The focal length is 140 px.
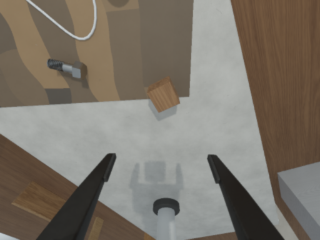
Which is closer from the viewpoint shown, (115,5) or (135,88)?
(115,5)

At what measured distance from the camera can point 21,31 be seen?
207 millimetres

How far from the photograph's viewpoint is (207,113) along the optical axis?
27.6 centimetres

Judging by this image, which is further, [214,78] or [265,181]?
[265,181]

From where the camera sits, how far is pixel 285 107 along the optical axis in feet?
3.765

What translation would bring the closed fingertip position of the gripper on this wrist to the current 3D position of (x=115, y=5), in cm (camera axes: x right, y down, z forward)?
(-6.1, -18.7, 6.3)

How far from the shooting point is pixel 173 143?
32.2cm

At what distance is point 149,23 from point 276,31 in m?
1.085

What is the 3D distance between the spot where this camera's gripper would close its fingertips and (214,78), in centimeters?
18.0

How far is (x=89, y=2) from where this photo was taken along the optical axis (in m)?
0.186

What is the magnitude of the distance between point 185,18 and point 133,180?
39.8cm

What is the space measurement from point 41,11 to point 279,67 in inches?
51.36

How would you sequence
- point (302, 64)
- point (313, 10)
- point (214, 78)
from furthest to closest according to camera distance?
point (302, 64), point (313, 10), point (214, 78)

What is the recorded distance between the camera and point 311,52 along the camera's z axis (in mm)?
926

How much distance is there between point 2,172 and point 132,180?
2.353m

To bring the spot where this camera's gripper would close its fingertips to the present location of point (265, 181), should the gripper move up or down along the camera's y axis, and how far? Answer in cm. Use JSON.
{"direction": "down", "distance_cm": 14.2}

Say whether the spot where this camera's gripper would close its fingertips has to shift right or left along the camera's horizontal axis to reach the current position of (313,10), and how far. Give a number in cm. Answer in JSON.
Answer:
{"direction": "right", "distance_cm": 89.7}

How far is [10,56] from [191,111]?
32.3 centimetres

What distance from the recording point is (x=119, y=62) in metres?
0.227

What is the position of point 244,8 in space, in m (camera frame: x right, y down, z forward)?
(0.496, -0.653, 0.811)

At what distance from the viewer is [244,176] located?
1.250 ft

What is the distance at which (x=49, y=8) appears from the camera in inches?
7.52

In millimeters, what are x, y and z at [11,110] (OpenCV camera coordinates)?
(-306, -20, 284)

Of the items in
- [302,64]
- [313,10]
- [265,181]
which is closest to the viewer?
[265,181]

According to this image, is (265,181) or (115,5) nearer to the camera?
(115,5)

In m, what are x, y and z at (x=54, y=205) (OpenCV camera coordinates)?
(-1.455, 1.187, 1.912)

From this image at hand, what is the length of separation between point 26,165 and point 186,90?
88.46 inches
